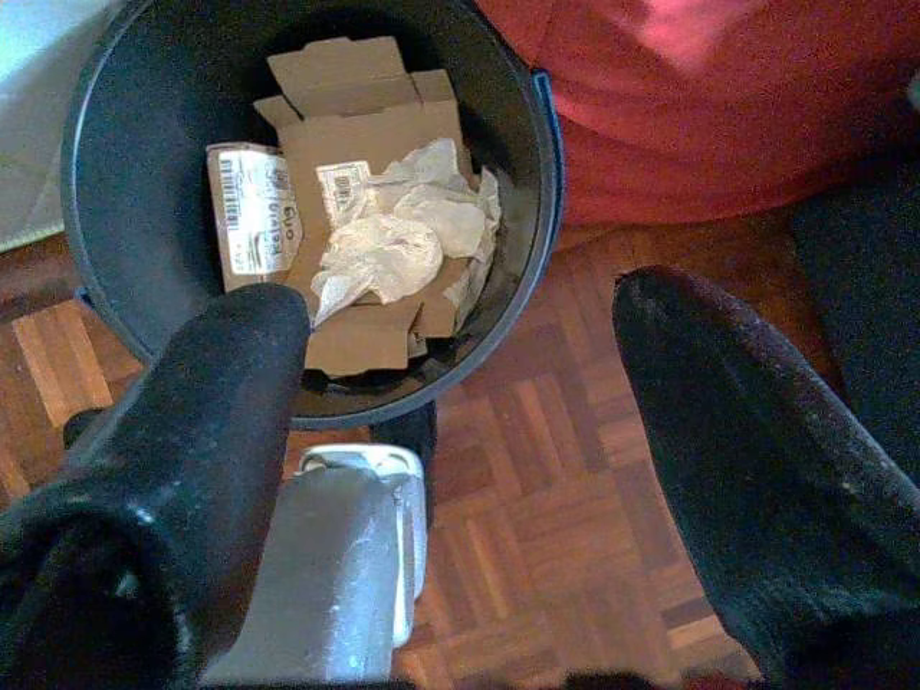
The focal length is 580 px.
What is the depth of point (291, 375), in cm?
8.4
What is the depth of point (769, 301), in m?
0.640
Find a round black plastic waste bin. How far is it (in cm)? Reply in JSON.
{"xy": [131, 173], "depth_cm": 40.5}
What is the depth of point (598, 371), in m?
0.643
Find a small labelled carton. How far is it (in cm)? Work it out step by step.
Location: (252, 207)
Edges: (216, 215), (295, 203)
Span in the image = sqrt((295 - 216)^2 + (215 - 203)^2) = 80 px
Physical span ≈ 6.6 cm
Distance = focal length * physical span / span in the image = 580 * 6.6 / 80 = 47.9 cm
